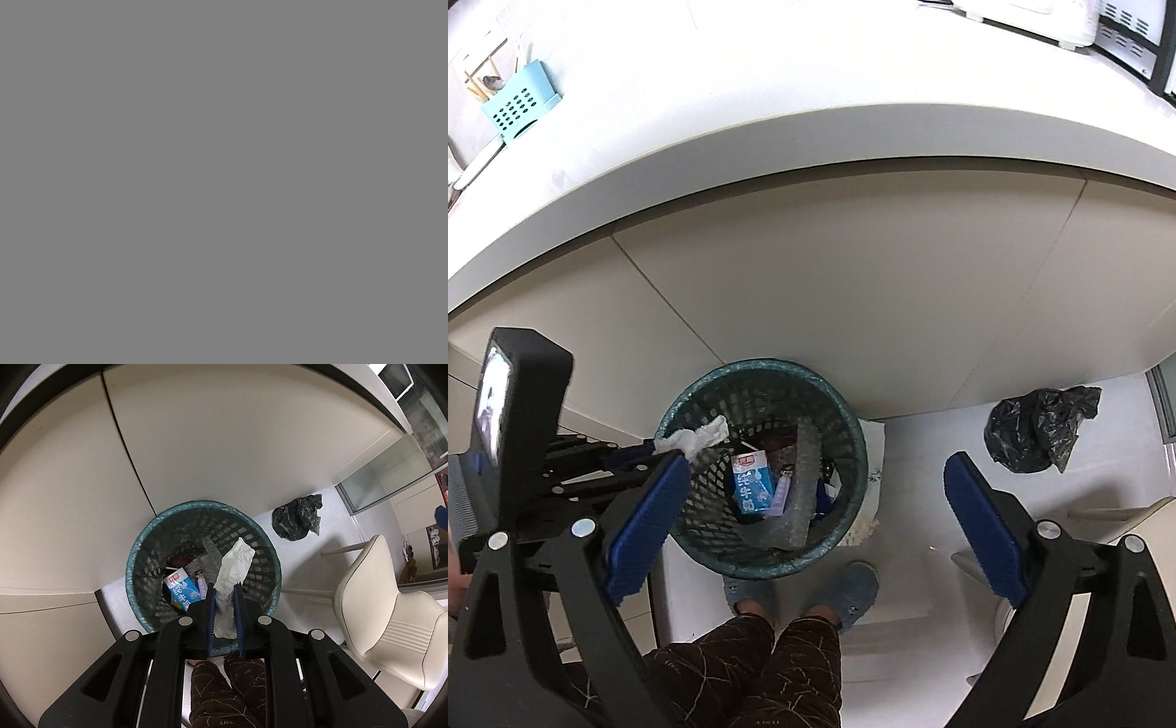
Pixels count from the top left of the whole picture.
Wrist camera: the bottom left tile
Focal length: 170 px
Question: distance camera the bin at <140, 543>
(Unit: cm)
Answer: 27.4 cm.

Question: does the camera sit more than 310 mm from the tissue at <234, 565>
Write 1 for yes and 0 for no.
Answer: 0

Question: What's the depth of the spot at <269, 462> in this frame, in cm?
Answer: 29.7 cm.

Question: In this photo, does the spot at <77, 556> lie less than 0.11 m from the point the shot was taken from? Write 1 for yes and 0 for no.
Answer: 0

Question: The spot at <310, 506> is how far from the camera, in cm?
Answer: 77.8 cm.

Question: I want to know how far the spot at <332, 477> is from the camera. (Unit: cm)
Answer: 68.9 cm.

